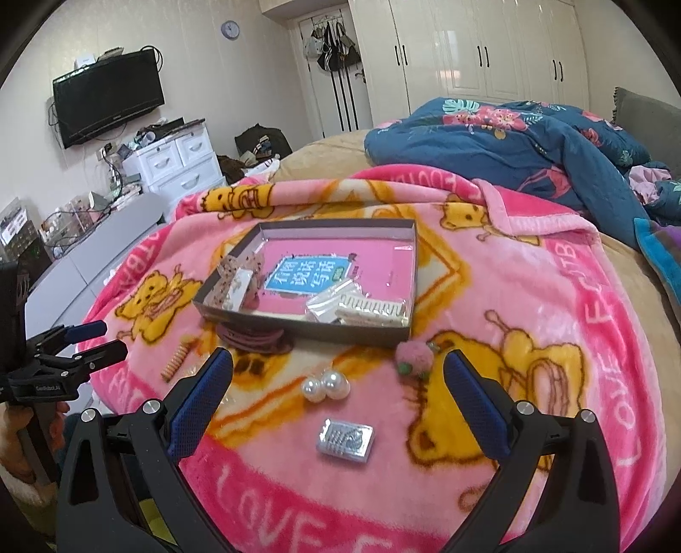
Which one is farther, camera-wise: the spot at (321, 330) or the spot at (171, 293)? spot at (171, 293)
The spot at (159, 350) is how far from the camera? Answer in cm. 31.6
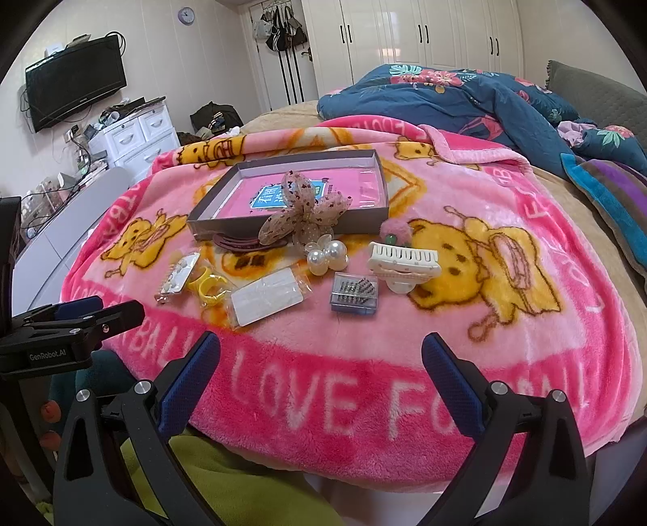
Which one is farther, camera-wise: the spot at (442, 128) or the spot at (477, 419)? spot at (442, 128)
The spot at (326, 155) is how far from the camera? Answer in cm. 47.2
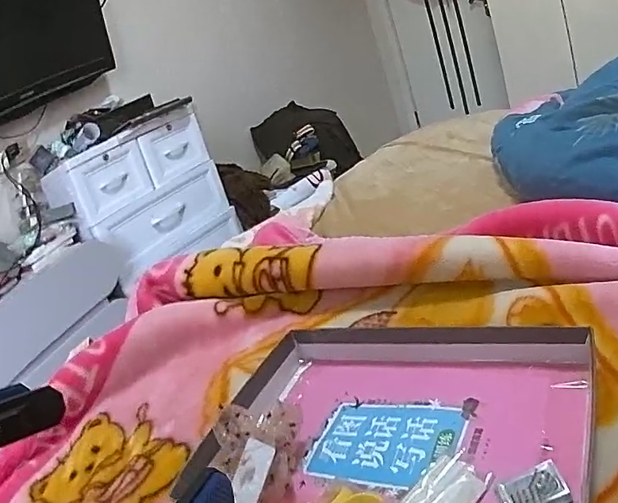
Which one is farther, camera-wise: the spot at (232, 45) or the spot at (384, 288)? spot at (232, 45)
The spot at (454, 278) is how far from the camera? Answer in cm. 52.0
